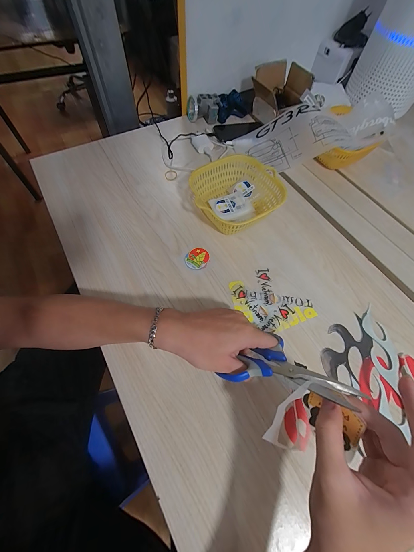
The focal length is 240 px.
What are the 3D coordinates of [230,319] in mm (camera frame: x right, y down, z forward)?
(30, 56, 306)

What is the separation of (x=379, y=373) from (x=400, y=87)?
0.813 meters

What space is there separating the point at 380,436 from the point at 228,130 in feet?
2.400

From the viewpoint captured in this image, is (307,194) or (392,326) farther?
(307,194)

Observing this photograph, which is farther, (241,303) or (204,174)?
(204,174)

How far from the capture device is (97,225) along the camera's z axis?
0.483 m

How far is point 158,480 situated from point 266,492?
0.464 feet

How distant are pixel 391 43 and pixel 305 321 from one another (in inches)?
31.43

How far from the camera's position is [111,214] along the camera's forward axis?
49.5cm

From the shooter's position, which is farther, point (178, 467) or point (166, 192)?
point (166, 192)

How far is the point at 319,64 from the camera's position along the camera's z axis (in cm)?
80.3

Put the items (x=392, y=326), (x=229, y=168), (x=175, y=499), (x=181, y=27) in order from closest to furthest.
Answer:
1. (x=175, y=499)
2. (x=392, y=326)
3. (x=229, y=168)
4. (x=181, y=27)

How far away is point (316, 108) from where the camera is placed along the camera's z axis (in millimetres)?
578

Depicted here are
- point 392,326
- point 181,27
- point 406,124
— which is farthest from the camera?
point 406,124

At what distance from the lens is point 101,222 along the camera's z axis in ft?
1.590

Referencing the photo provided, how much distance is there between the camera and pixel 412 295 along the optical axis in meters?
0.448

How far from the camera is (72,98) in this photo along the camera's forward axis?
1949mm

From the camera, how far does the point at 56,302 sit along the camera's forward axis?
1.128 feet

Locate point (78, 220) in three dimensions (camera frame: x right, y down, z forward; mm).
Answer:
(-264, -116, 486)

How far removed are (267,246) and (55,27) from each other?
45.64 inches

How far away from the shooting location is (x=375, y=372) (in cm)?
37.8

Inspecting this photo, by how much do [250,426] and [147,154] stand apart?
603mm

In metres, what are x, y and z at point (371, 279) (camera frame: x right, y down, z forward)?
(0.320, 0.005, 0.459)
